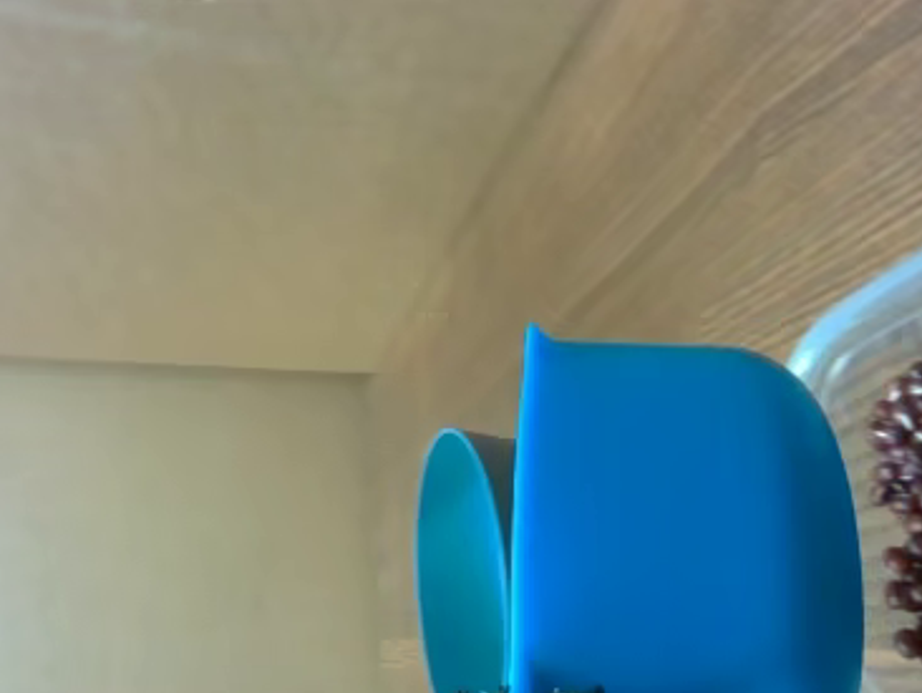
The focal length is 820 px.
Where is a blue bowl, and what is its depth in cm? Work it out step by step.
Position in the image: (686, 585)
Endpoints: (514, 581), (859, 593)
Apparent size = sqrt((859 - 514)^2 + (593 - 581)^2) = 345 px
True size ≈ 4.6 cm
Distance = focal length * true size / apparent size = 820 * 4.6 / 345 = 10.9 cm
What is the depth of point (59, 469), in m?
1.010
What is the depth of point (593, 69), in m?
0.494
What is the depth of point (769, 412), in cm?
11.4
